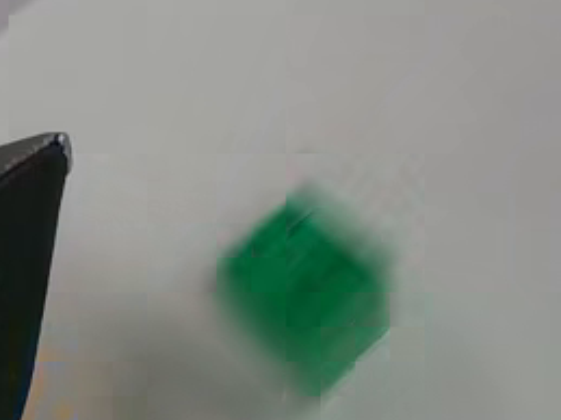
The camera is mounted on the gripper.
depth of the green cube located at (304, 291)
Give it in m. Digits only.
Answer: 0.20
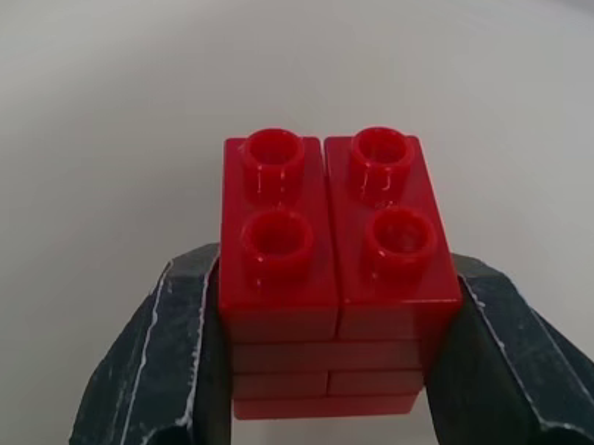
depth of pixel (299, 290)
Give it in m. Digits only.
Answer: 0.07
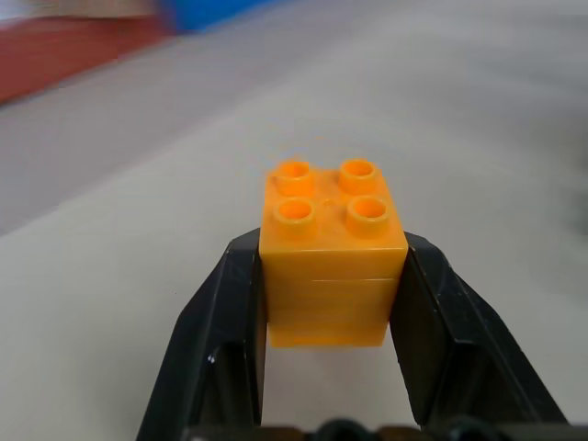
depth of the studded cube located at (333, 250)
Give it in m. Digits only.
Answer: 0.08
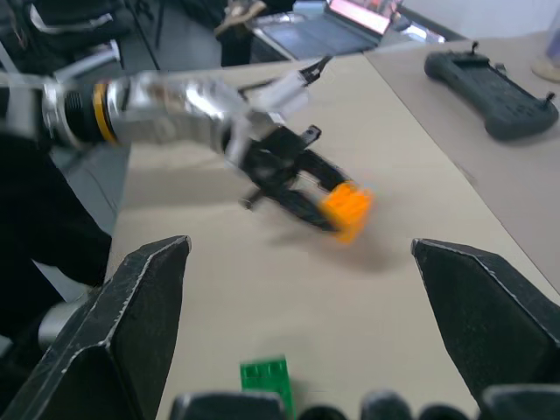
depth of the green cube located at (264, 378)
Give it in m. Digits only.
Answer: 0.22
